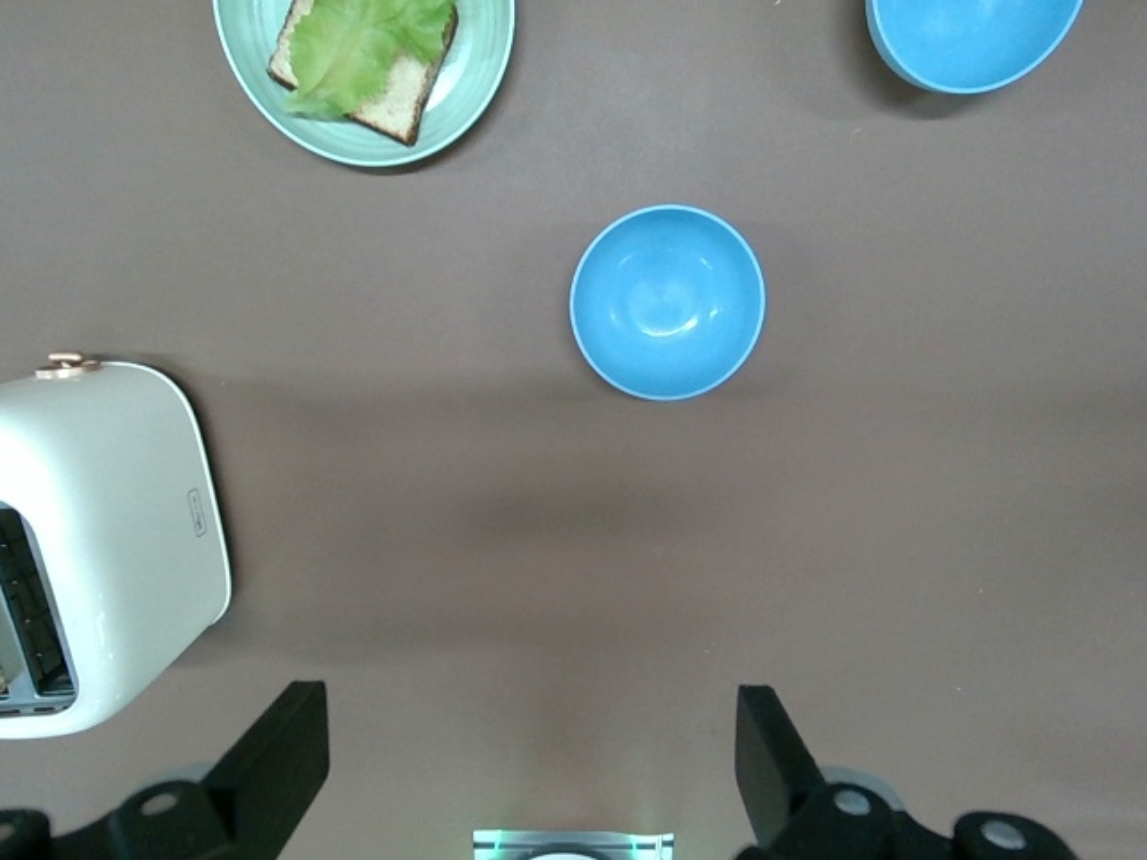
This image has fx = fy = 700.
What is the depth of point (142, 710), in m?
0.631
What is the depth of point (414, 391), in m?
0.549
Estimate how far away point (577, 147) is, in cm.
50.0
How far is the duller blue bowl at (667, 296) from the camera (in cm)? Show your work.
Physical size ~ 13.4 cm
Edge pixels: (598, 372), (737, 232)
Apparent size = sqrt((737 - 598)**2 + (372 - 232)**2) = 197 px
Depth = focal length * physical size / apparent size = 700 * 13.4 / 197 = 47.6 cm
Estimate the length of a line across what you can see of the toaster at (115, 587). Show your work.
Physical size ~ 24.7 cm
Edge pixels: (115, 362), (115, 712)
Apparent size = 712 - 362 = 350 px
